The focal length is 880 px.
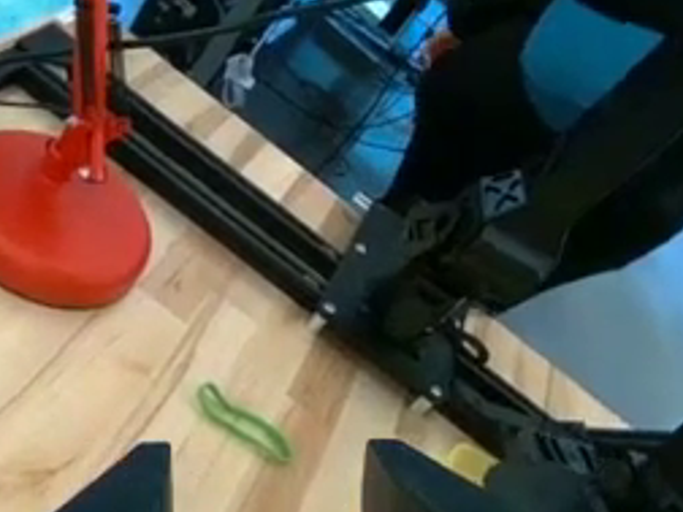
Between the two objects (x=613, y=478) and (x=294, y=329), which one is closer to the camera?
(x=613, y=478)

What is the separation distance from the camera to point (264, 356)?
2.135 ft

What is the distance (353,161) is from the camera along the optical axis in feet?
8.486

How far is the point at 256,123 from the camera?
91.95 inches

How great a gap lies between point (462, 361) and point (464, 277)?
133 millimetres

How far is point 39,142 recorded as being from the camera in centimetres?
61.7

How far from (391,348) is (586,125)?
0.223 meters

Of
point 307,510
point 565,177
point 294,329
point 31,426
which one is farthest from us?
point 294,329

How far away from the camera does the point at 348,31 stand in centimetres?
292.3

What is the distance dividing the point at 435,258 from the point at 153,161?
237 millimetres

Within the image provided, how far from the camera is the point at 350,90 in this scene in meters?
2.837

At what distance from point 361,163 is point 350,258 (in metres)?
1.858

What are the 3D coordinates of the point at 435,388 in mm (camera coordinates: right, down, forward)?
(71, 106, 710)

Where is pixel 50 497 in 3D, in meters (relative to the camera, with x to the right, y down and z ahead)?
(-0.159, 0.132, 0.455)

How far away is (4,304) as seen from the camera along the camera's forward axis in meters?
0.528

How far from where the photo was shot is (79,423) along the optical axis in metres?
0.501

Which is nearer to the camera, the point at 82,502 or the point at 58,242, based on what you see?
the point at 82,502
